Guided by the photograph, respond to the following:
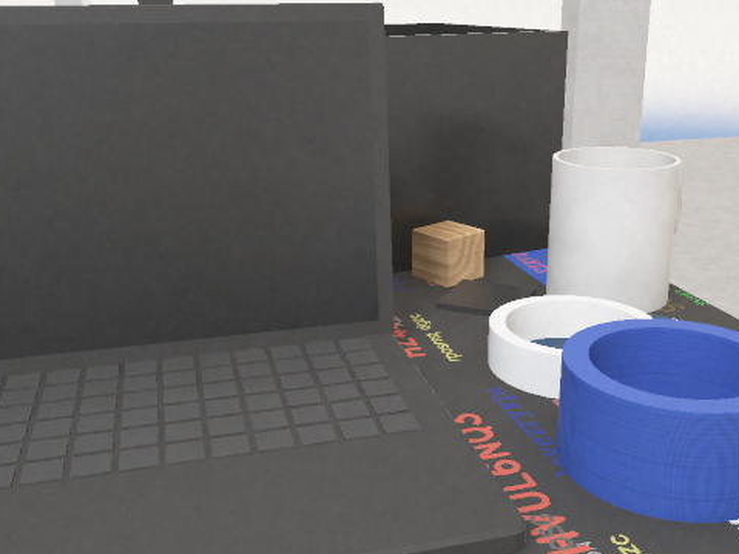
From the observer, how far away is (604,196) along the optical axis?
1.737 ft

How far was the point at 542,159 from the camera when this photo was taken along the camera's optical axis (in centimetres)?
66.9

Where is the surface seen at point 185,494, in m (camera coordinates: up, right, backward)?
(-0.085, -0.072, -0.343)

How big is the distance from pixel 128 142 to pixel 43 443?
15.4cm

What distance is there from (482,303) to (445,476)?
227 millimetres

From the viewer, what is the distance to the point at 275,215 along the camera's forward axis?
0.468 m

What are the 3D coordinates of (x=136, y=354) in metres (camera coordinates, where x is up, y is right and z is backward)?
(-0.041, -0.124, -0.468)

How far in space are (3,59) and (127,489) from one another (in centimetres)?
21.8

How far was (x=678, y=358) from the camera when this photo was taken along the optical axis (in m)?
0.406

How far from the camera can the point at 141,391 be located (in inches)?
17.00

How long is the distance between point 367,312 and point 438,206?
174 millimetres

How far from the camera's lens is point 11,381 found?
17.45 inches

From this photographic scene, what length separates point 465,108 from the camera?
2.059 feet

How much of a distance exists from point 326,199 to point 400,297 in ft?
0.455

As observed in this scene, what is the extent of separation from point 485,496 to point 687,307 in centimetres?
28.7

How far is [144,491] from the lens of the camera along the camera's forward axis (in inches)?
13.62

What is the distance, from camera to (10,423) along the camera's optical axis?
40.2 centimetres

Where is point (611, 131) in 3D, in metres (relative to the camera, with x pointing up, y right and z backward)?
(0.397, 0.663, -2.339)
